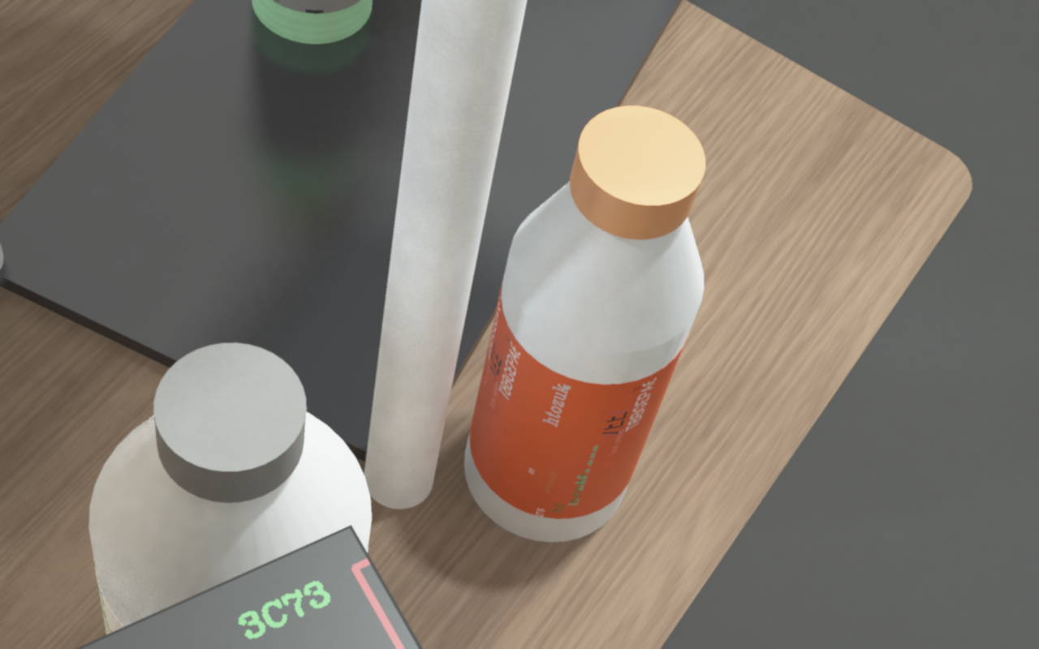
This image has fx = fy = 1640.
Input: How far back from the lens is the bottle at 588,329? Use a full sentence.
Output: The camera's distance to the bottle at 588,329 comes out to 16 inches.
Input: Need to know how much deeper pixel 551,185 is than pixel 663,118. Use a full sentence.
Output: Along the viewing axis, pixel 551,185 lies beyond pixel 663,118 by 7 inches.
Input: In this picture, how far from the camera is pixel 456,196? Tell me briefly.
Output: Looking through the camera, pixel 456,196 is about 14 inches away.
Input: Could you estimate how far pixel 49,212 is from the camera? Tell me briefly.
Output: The distance between the lens and pixel 49,212 is 21 inches.
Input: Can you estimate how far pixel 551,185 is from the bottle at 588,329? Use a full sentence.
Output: The estimated distance from pixel 551,185 to the bottle at 588,329 is 6 inches.
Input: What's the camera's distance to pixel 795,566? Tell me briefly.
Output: Pixel 795,566 sits 20 inches from the camera.
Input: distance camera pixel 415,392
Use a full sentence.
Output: In this image, the depth of pixel 415,392 is roughly 17 inches.
